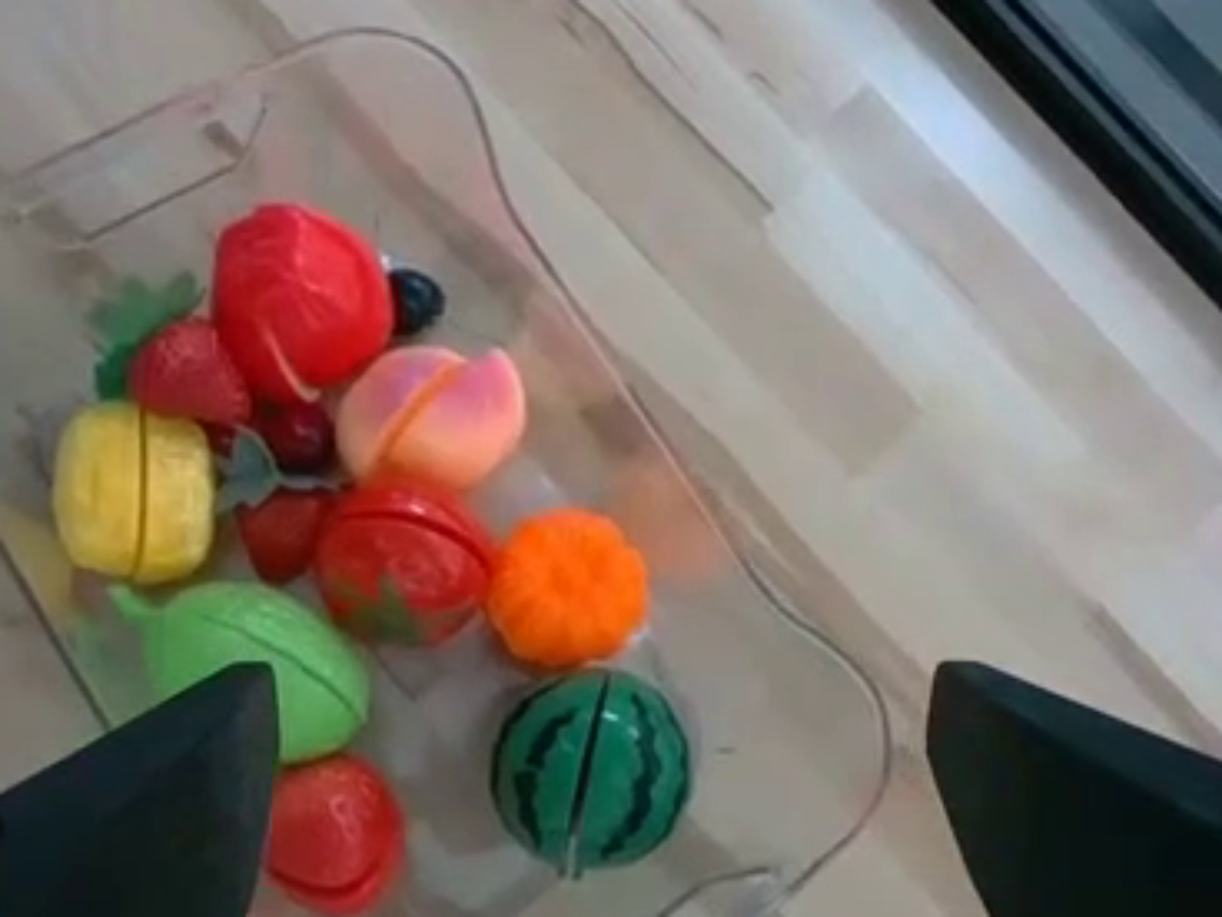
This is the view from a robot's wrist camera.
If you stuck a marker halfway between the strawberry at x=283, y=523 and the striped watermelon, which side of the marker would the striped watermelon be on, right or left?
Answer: right
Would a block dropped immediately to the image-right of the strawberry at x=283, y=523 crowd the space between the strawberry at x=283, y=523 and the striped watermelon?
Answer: yes
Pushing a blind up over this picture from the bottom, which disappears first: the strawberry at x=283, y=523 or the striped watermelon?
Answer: the striped watermelon
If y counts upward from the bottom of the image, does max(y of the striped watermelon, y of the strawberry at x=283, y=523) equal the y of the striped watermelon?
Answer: no
